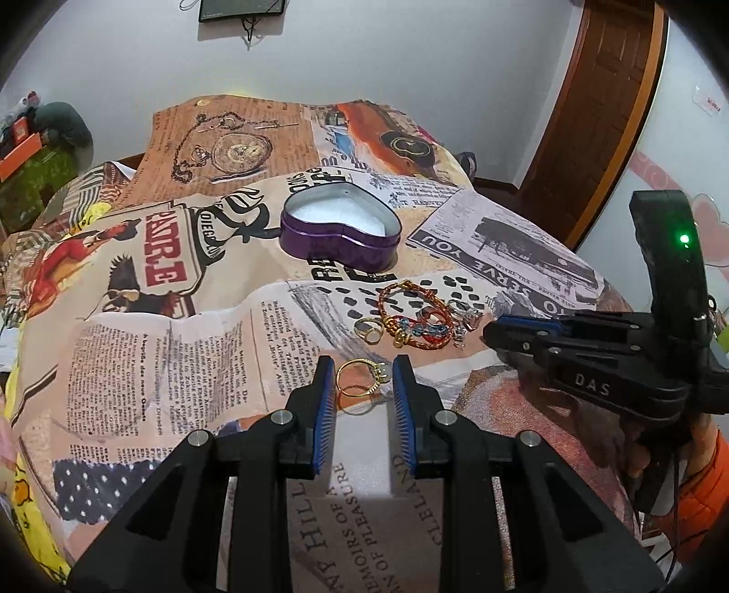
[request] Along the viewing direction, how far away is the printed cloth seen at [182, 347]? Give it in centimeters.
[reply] I'd say 15.6 cm.
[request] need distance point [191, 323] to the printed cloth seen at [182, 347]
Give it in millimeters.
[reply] Straight line: 23 mm.
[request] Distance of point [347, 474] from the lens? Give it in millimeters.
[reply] Maybe 107 mm.
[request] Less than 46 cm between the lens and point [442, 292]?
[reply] yes
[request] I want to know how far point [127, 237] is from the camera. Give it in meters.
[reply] 0.204 m from the camera.
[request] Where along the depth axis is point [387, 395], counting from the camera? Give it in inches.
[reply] I'd say 5.6 in.
